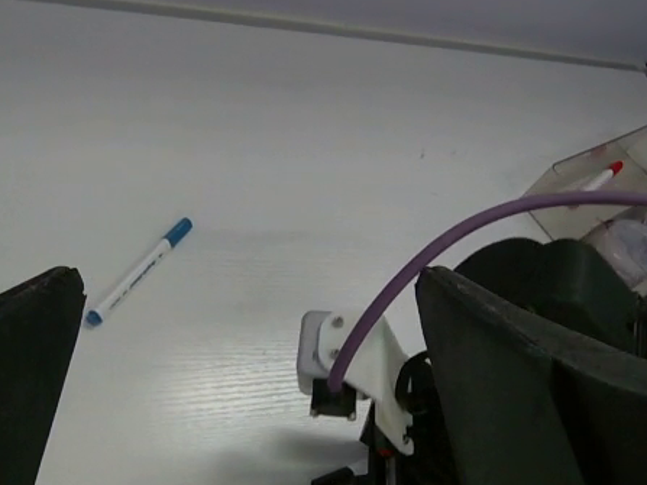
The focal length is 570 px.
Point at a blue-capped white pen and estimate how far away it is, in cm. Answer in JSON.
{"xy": [97, 314], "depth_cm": 42.6}
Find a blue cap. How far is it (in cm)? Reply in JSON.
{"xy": [184, 225], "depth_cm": 48.7}
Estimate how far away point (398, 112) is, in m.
0.661
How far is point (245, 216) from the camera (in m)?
0.520
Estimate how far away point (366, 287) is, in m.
0.511
